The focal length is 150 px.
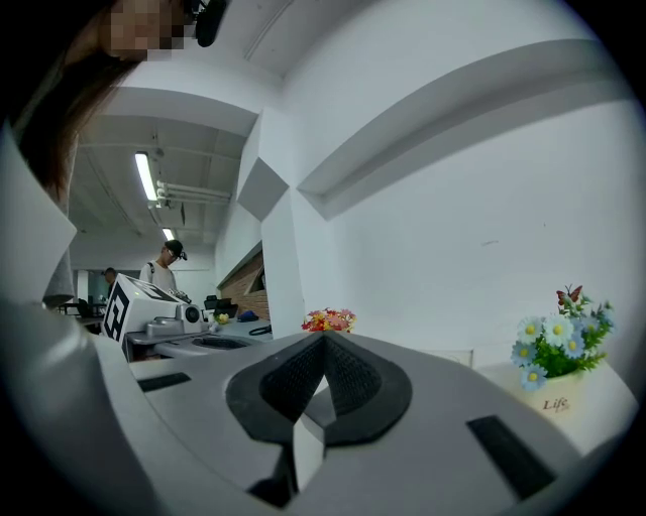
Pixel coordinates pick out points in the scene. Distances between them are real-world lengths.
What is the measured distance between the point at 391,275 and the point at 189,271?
643.5cm

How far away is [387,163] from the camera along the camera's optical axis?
50.4cm

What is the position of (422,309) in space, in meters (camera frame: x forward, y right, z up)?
(0.420, 0.308, -0.167)

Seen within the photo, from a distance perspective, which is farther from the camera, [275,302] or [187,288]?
[187,288]

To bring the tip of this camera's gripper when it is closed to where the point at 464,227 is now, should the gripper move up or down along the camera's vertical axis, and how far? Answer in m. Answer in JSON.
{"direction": "up", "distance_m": 0.137}

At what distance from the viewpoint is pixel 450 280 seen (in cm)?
36.4

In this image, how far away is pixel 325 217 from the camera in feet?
2.470

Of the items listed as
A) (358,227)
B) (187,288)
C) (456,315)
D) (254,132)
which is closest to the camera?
(456,315)

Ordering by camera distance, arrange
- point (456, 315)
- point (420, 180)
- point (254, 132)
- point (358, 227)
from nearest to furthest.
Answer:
point (456, 315), point (420, 180), point (358, 227), point (254, 132)

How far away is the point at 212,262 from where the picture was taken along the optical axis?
4922 millimetres

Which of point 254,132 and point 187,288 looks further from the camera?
point 187,288

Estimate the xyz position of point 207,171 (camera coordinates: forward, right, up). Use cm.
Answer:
(208.6, -207.5, 151.0)

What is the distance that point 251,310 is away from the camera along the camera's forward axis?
182.6 centimetres

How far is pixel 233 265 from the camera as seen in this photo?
197.5cm

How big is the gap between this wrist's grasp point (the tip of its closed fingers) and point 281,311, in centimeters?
69.3

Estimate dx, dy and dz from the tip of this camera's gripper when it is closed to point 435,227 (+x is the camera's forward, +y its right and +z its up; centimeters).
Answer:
(29.0, 34.0, 14.3)

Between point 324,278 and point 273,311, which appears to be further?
point 273,311

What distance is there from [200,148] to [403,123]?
274.7cm

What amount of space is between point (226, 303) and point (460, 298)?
9.410 feet

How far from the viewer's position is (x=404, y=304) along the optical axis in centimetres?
46.6

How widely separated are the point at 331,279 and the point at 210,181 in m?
3.131

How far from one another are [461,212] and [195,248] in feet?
22.098

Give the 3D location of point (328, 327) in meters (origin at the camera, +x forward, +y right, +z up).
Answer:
(0.366, 0.009, -0.178)

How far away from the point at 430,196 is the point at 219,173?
3.142 meters

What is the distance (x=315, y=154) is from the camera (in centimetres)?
56.8

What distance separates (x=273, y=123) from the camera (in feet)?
2.265

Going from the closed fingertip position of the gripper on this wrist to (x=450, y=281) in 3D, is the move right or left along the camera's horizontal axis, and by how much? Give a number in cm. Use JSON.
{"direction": "right", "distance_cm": 36.9}
